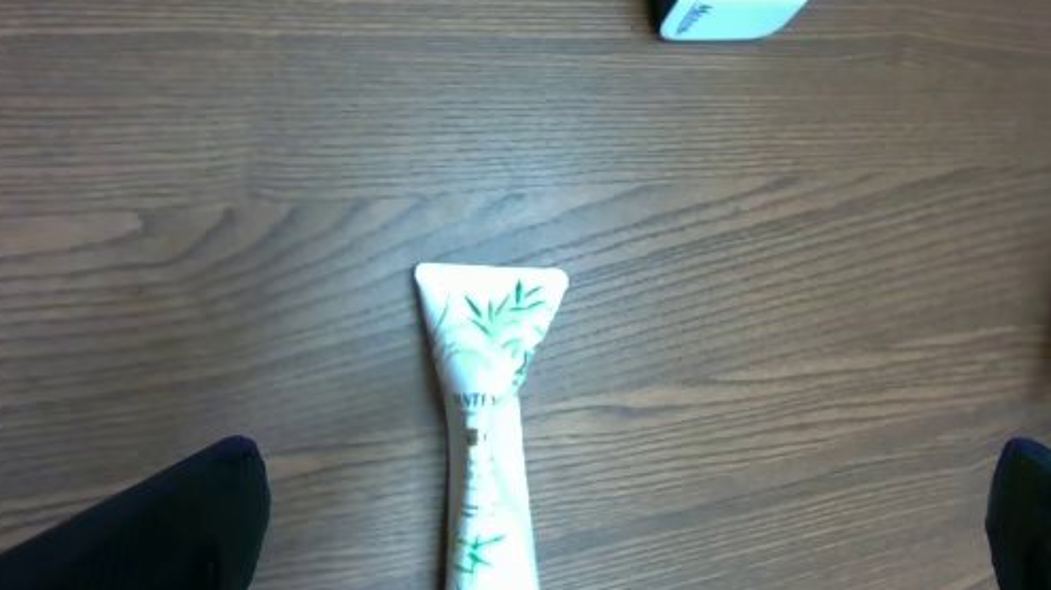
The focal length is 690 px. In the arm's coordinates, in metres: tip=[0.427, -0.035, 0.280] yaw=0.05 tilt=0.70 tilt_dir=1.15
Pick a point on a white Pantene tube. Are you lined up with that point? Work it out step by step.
White Pantene tube: pixel (489, 304)
Going straight down, the gripper lands at: (419, 376)
Error right in the image ≈ 0.032 m
Error up in the image ≈ 0.036 m
Image right, in the arm's axes = (cos(yaw), sin(yaw)) = (cos(0.05), sin(0.05)) = (0.999, 0.050)
Image up, in the arm's axes = (-sin(yaw), cos(yaw)) = (-0.050, 0.999)
Move = error right × image right + error up × image up = 0.032 × (0.999, 0.050) + 0.036 × (-0.050, 0.999) = (0.030, 0.038) m
Goal = tip + move = (0.427, -0.035) + (0.030, 0.038) = (0.457, 0.003) m
Distance to move = √(0.030² + 0.038²) = 0.048 m
Lined up (within 0.02 m)? 0.048 ≥ 0.02, so no
